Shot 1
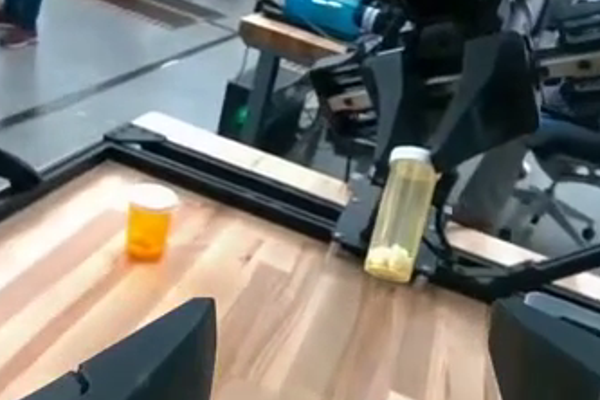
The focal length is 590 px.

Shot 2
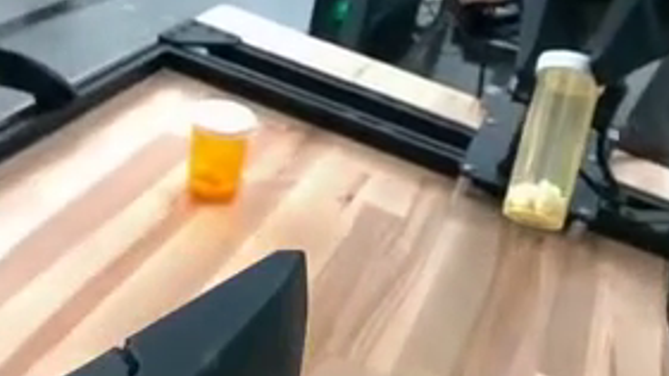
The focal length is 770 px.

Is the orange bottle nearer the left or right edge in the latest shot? left
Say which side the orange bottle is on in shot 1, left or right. left
